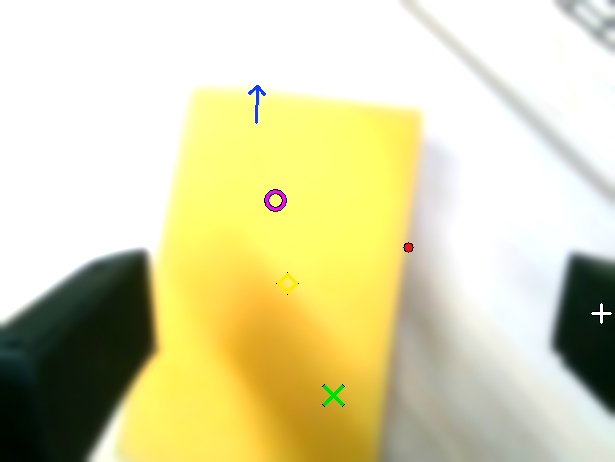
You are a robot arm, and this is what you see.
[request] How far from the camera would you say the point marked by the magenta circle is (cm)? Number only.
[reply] 12.3
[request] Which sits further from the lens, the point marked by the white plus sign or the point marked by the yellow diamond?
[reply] point marked by the yellow diamond
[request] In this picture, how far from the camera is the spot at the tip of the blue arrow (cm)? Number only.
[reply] 15.9
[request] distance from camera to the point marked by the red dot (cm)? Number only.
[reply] 14.4
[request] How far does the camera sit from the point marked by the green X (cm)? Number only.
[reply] 11.4
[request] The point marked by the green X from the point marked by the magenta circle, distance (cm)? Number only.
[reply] 5.6
